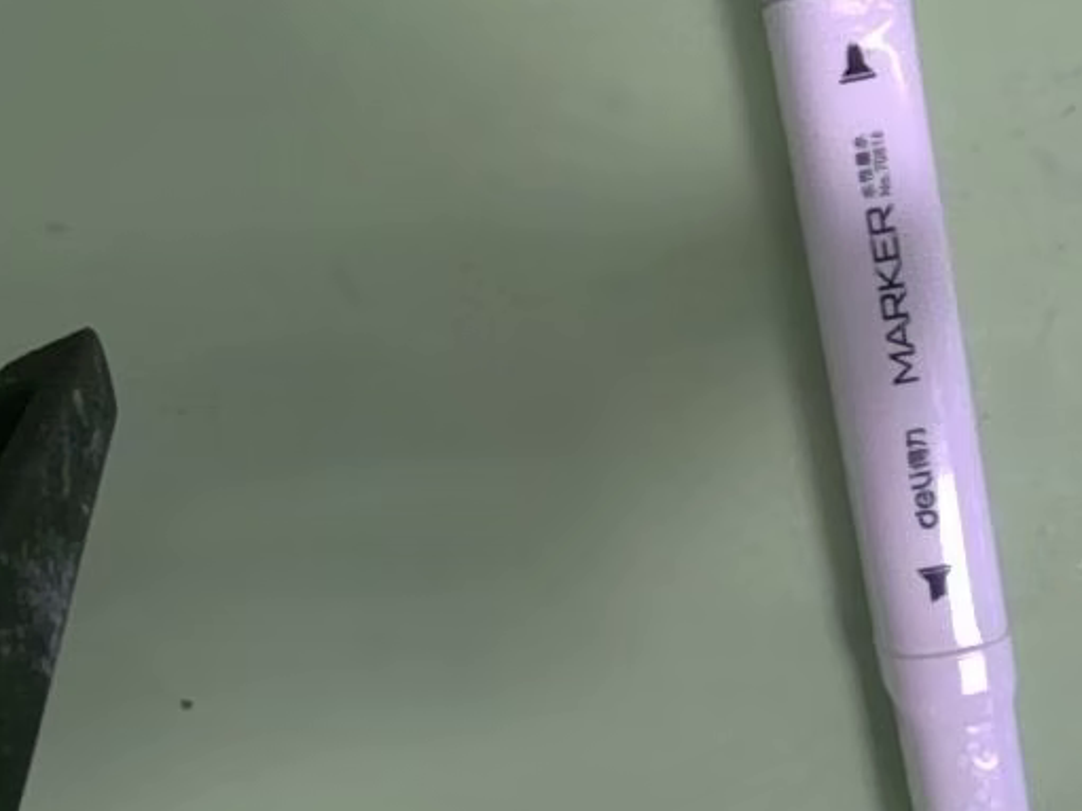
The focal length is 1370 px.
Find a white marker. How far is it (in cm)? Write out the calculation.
Position in the image: (888, 282)
Endpoints: (811, 290), (951, 268)
Size in pixels = √((951 − 811)² + (290 − 268)²) = 142 px
True size ≈ 1.6 cm
Depth = focal length × true size ÷ size in pixels = 1370 × 1.6 ÷ 142 = 15.4 cm
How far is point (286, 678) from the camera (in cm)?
18.4
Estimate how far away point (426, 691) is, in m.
0.184
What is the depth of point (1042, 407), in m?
0.176
